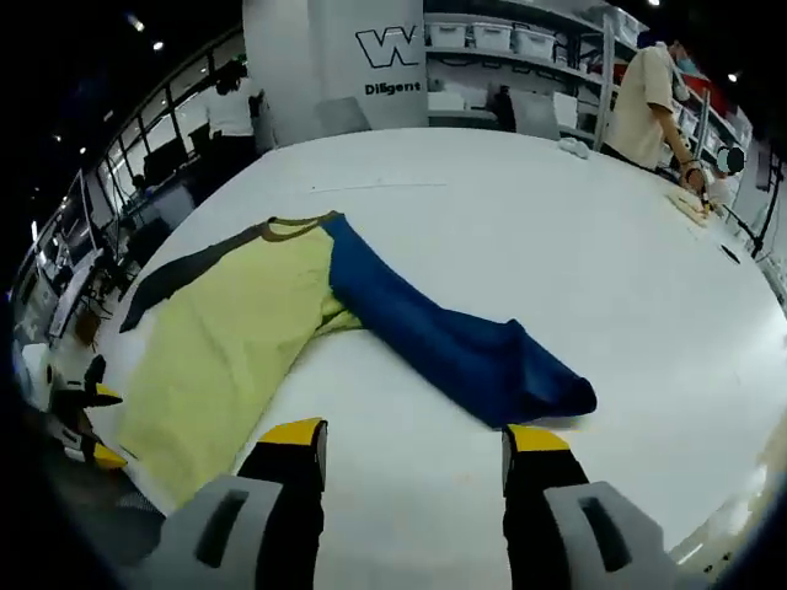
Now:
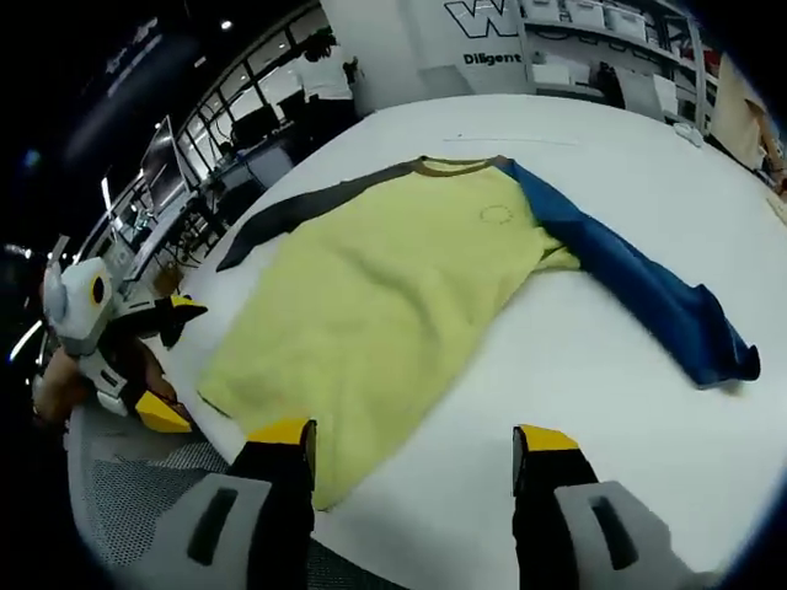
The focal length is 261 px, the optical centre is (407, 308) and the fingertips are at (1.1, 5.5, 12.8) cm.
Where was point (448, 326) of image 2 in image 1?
[245, 388]
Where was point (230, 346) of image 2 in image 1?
[132, 402]
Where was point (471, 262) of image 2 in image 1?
[271, 330]
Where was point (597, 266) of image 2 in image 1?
[374, 324]
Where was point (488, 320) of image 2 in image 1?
[279, 381]
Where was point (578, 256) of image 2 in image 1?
[358, 317]
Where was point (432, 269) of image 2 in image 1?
[240, 339]
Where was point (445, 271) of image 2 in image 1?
[247, 340]
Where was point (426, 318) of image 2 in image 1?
[233, 382]
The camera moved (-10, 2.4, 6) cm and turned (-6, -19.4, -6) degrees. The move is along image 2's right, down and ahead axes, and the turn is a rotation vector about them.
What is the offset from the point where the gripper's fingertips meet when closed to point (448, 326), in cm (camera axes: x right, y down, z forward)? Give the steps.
In image 1: (245, 388)
Lens distortion: too large to triangulate
Depth ≈ 16.3 cm
Right of the camera = (x − centre x) × depth / focal length = (448 − 407) × 16.3 / 261 = 2.6 cm
Down from the camera = (y − centre y) × depth / focal length = (326 − 308) × 16.3 / 261 = 1.1 cm
Offset = (right, down, depth) − fingertips = (2.6, 1.1, 16.3) − (1.1, 5.5, 12.8) = (1.5, -4.4, 3.5) cm
Is that point where the fingertips would close? no
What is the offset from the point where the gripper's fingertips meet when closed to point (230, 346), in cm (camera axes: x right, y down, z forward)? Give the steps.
In image 1: (132, 402)
Lens distortion: too large to triangulate
Depth ≈ 23.8 cm
Right of the camera ≈ -19.7 cm
Down from the camera ≈ 4.2 cm
Offset = (right, down, depth) − fingertips = (-19.7, 4.2, 23.8) − (1.1, 5.5, 12.8) = (-20.8, -1.3, 11.0) cm
Is that point where the fingertips would close? no
